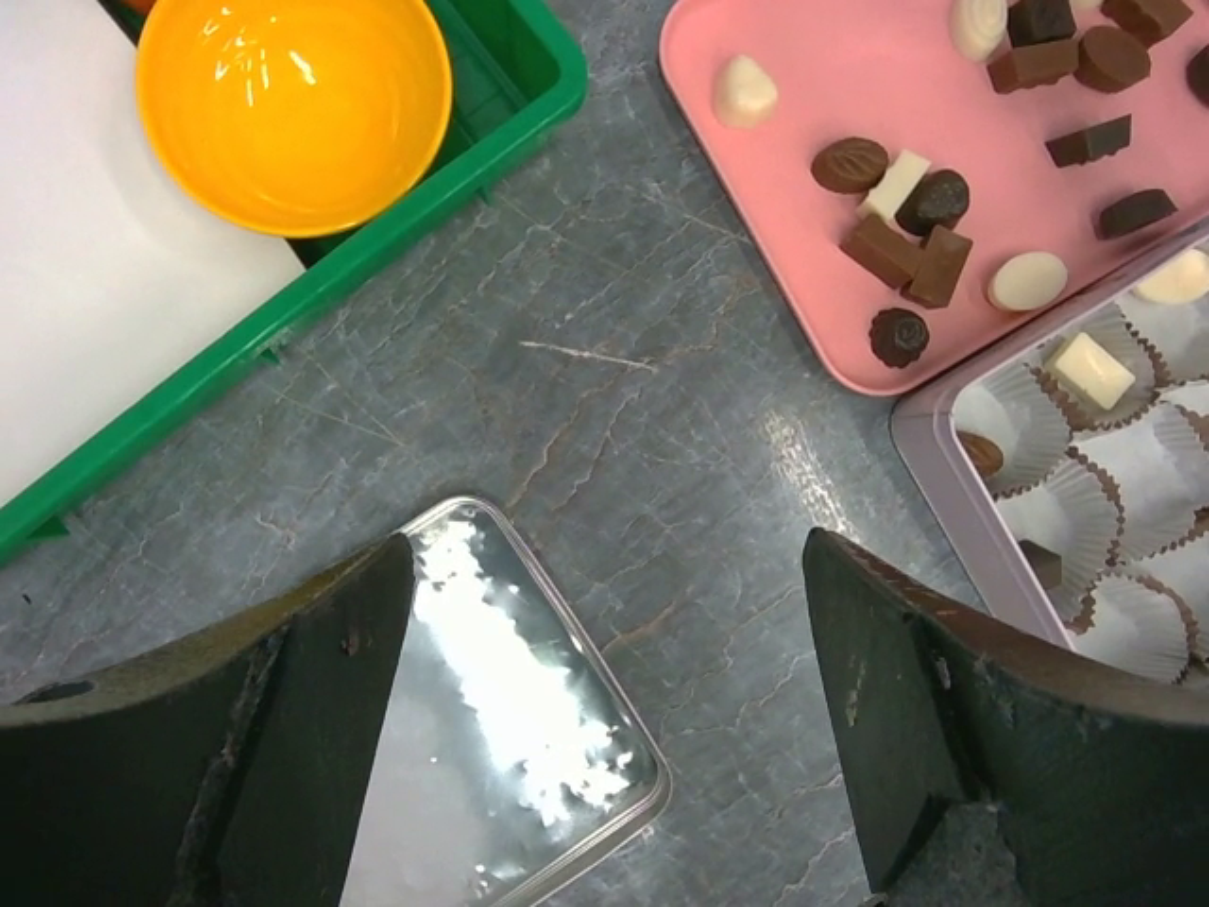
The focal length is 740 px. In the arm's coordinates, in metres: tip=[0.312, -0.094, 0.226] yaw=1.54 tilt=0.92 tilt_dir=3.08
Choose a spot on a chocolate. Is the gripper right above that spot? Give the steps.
Chocolate: at (1092, 142)
Spot straight below the gripper: (591, 509)
Error right in the image ≈ 0.242 m
Error up in the image ≈ 0.177 m
Image right, in the arm's axes = (cos(yaw), sin(yaw)) = (cos(1.54), sin(1.54)) = (0.031, 1.000)
Image up, in the arm's axes = (-sin(yaw), cos(yaw)) = (-1.000, 0.031)
Move = error right × image right + error up × image up = 0.242 × (0.031, 1.000) + 0.177 × (-1.000, 0.031) = (-0.169, 0.247) m
New position = tip + move = (0.312, -0.094) + (-0.169, 0.247) = (0.143, 0.153) m
Distance to move = √((-0.169)² + 0.247²) = 0.299 m
Lined up (within 0.02 m)? 0.299 ≥ 0.02, so no
